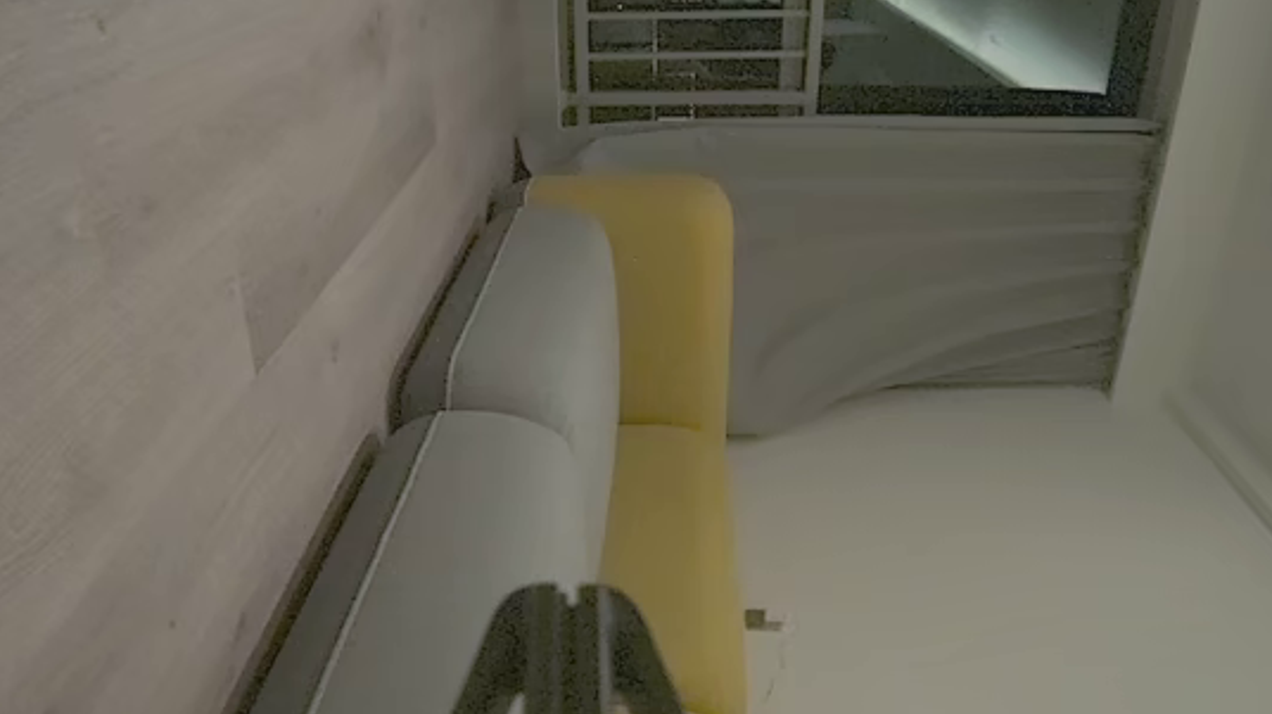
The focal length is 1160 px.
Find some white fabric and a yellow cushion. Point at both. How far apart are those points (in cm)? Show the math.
White fabric: at (938, 236), depth ~ 397.3 cm
Yellow cushion: at (663, 212), depth ~ 309.0 cm
Gap in the image plane ~ 100.3 cm
Depth gap = 397.3 - 309.0 = 88.3 cm
Total distance = sqrt(gap in the image plane**2 + depth gap**2) = sqrt(100.3**2 + 88.3**2) = 133.6 cm
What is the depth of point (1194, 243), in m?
4.00
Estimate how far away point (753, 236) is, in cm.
391.8
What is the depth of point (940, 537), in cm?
343.8
